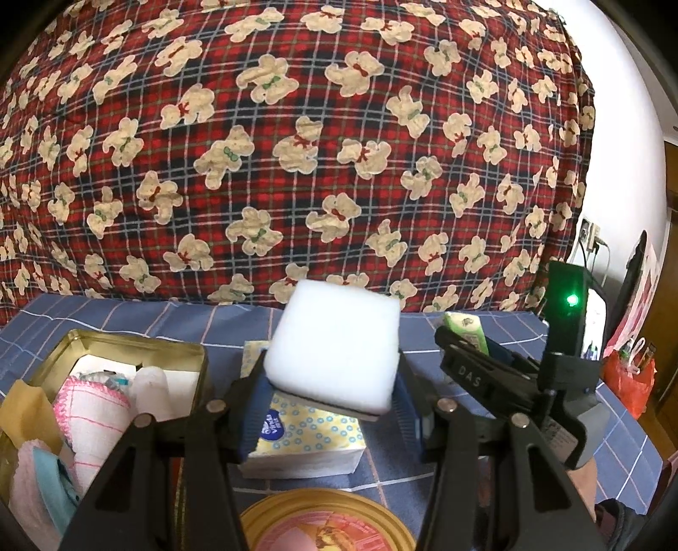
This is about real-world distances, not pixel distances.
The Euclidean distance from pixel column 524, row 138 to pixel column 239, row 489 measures 65.7 cm.
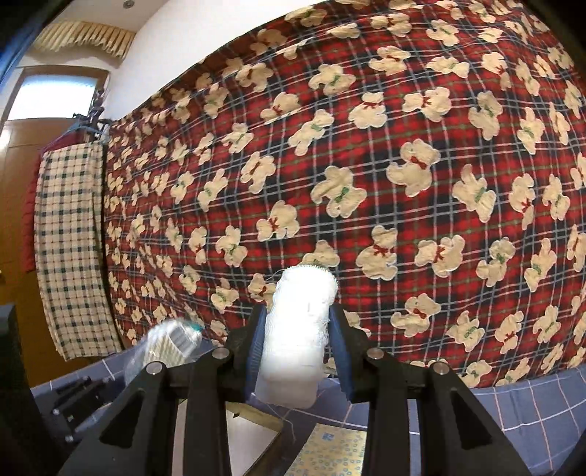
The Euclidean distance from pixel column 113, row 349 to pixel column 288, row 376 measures 110.7 cm.
